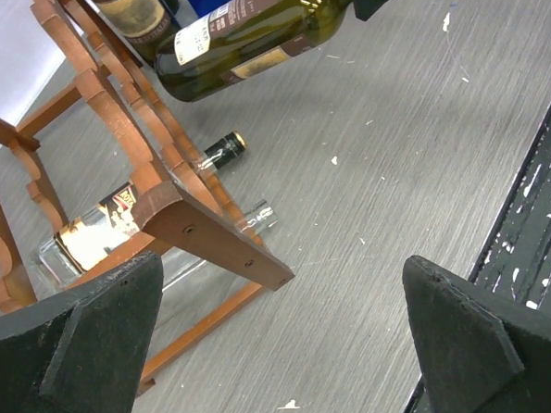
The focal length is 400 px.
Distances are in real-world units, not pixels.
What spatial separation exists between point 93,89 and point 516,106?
1.434 feet

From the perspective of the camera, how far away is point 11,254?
0.415 metres

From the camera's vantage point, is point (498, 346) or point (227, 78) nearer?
point (498, 346)

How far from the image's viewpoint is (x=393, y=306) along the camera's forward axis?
16.42 inches

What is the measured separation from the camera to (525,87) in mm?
452

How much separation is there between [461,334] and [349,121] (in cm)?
43.1

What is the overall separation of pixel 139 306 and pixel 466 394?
0.095m

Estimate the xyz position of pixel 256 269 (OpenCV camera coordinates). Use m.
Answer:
(-0.018, 0.058, 0.368)

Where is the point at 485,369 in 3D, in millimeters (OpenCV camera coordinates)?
(46, 35, 84)

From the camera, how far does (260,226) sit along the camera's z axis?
0.457m

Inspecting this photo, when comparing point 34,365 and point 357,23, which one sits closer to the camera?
point 34,365

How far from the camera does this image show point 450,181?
0.442 meters

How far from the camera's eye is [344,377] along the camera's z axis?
1.341 ft

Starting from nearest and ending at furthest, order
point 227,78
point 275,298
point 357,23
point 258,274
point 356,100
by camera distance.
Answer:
point 258,274, point 227,78, point 275,298, point 356,100, point 357,23

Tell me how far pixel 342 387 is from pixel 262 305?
12.2 cm

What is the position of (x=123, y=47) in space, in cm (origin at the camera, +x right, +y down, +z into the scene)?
(-22.2, -23.3, 59.4)

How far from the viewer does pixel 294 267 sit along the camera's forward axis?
461mm

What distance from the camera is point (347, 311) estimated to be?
42.9 cm

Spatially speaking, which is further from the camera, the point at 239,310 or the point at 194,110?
the point at 194,110

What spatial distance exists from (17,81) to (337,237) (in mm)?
588

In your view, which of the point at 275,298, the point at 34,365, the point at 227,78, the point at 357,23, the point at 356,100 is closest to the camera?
the point at 34,365

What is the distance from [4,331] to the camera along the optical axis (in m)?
0.075

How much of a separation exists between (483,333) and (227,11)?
0.392 metres
